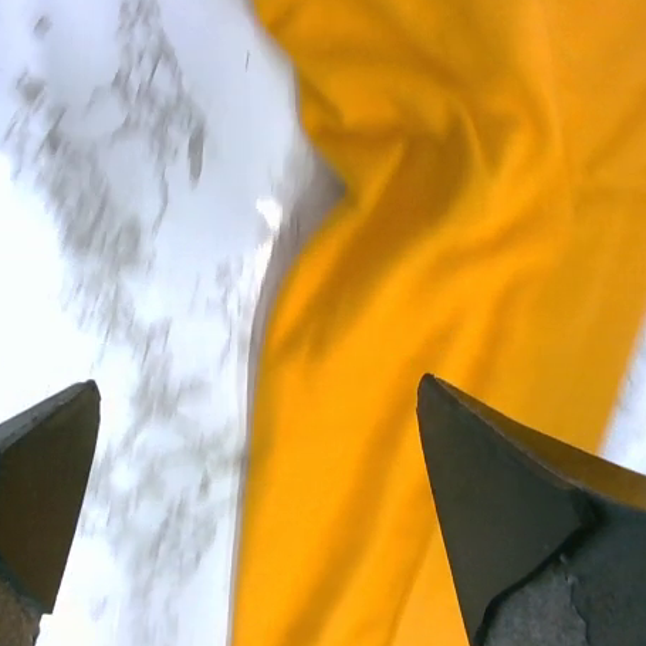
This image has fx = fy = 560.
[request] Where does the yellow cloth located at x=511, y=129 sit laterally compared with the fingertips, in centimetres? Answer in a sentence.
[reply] The horizontal offset in the image from the tool tip to the yellow cloth located at x=511, y=129 is 8.9 cm right.
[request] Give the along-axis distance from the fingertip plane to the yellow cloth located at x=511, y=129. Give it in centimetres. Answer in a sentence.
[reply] The approach depth from the fingertips to the yellow cloth located at x=511, y=129 is about 9.4 cm.
